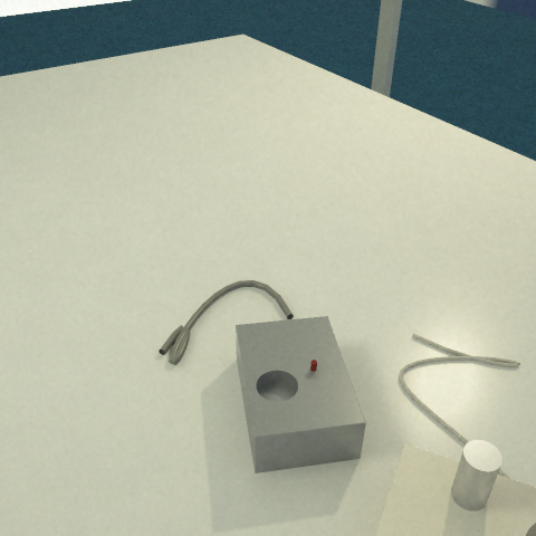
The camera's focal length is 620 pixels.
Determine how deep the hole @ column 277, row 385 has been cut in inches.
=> 0.4
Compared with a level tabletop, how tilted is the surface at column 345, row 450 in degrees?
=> 90
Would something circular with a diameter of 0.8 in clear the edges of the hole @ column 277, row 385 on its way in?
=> yes
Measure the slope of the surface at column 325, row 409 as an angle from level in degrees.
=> 0
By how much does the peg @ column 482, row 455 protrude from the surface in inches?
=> 1.5
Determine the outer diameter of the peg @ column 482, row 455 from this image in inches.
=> 0.9
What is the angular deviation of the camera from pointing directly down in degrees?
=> 54
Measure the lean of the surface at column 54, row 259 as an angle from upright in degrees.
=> 90
